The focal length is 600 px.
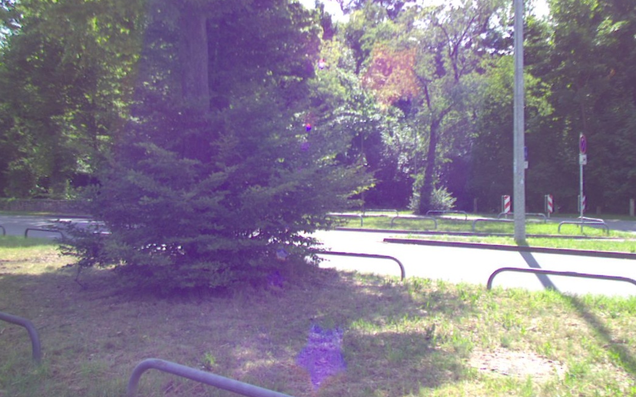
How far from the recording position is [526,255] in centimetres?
1222

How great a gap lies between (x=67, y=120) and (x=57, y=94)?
10.7 feet

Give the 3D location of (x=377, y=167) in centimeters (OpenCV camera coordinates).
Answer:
(79, -40, 807)

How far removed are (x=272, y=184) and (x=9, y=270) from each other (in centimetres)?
479

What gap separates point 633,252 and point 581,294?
5.20 metres

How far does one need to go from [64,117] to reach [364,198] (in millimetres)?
36809

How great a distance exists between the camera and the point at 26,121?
1502 inches

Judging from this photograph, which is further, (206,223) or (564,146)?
(564,146)

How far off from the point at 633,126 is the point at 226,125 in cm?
2784

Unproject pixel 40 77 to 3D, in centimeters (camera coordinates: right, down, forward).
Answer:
(-1457, -617, 3091)

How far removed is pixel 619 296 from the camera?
7.29 meters

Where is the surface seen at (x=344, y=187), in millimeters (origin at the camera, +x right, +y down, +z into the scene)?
(347, -147, 8084)

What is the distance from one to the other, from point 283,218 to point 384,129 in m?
26.8

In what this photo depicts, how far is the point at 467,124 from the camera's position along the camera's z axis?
29555 mm

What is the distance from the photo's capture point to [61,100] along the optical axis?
107ft

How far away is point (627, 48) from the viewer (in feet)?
119

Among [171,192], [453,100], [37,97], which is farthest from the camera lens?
[37,97]

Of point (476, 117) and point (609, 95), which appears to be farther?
point (609, 95)

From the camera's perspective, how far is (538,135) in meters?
32.7

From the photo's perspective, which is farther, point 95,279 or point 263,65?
point 263,65

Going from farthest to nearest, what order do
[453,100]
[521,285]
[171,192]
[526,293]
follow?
[453,100]
[521,285]
[526,293]
[171,192]

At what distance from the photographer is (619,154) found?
30.5 metres

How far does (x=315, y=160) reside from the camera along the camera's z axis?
8434 millimetres
